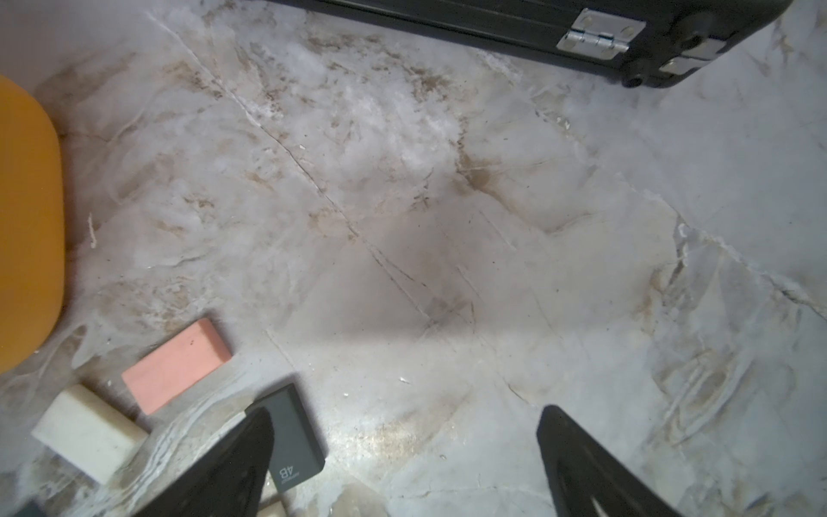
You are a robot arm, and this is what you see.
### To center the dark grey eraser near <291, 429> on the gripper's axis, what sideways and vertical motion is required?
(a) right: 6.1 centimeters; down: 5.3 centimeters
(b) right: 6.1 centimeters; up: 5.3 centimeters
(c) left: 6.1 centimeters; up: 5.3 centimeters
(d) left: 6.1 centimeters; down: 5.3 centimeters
d

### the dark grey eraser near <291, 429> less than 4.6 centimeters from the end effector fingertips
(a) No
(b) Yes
a

